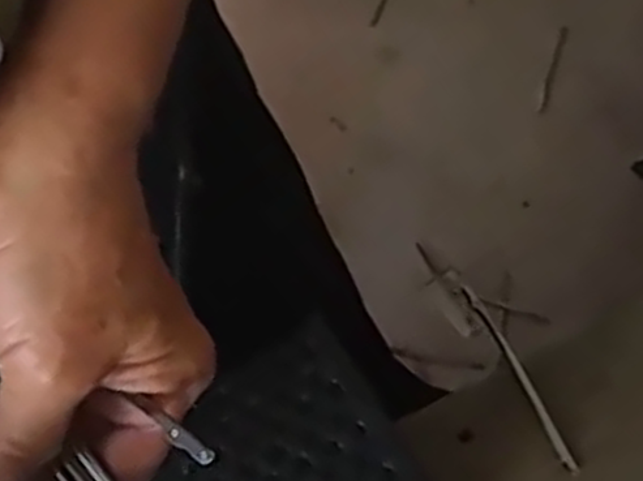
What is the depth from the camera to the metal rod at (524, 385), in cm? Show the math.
Edges: (466, 285), (577, 473)
Physical size across the view ≈ 10.3 cm
Size in pixels = √((577 − 466)² + (473 − 285)²) = 218 px
Focal length ≈ 950 px
Depth = focal length × physical size ÷ size in pixels = 950 × 10.3 ÷ 218 = 44.9 cm
